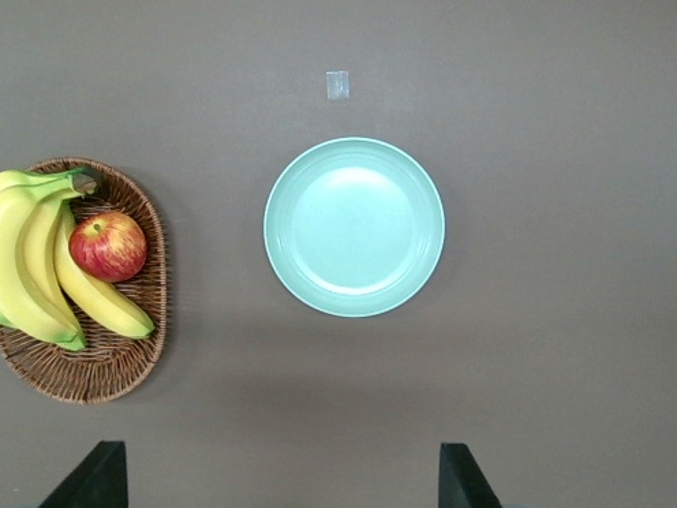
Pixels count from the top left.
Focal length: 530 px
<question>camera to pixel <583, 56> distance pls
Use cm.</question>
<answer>58.7 centimeters.</answer>
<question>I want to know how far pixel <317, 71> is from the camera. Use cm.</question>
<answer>59.0 centimeters.</answer>
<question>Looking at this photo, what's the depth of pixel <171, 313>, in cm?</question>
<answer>61.8 centimeters.</answer>
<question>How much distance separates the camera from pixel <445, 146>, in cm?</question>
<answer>59.8 centimeters.</answer>
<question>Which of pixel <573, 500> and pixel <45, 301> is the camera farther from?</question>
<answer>Pixel <573, 500>.</answer>
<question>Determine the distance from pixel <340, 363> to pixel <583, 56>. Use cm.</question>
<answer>43.8 centimeters.</answer>
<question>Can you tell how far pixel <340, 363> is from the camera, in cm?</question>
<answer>62.3 centimeters.</answer>
